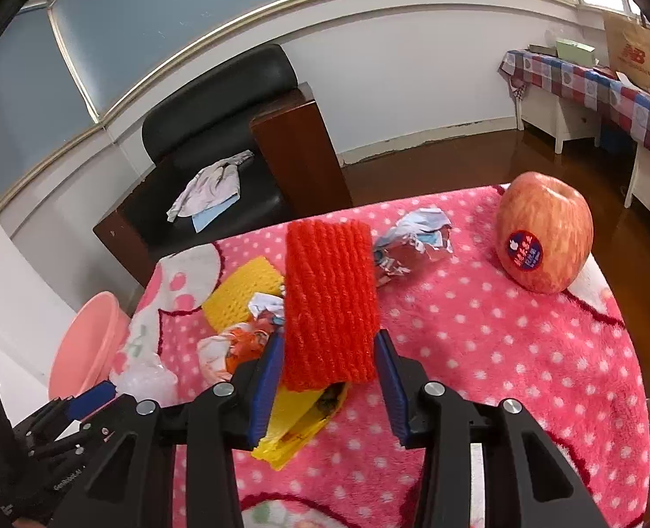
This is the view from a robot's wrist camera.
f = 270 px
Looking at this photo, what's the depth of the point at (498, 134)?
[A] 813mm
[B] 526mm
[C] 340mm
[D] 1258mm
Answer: [D] 1258mm
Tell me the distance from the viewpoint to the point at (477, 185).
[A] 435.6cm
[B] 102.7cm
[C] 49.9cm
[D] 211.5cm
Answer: [B] 102.7cm
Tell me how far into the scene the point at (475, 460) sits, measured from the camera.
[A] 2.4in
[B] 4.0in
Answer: [B] 4.0in
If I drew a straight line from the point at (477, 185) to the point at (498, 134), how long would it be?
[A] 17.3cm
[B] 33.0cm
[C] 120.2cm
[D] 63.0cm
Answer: [D] 63.0cm
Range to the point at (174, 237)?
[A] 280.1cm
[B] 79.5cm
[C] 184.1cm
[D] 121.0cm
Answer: [B] 79.5cm
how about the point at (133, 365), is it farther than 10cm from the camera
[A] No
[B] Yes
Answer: [B] Yes
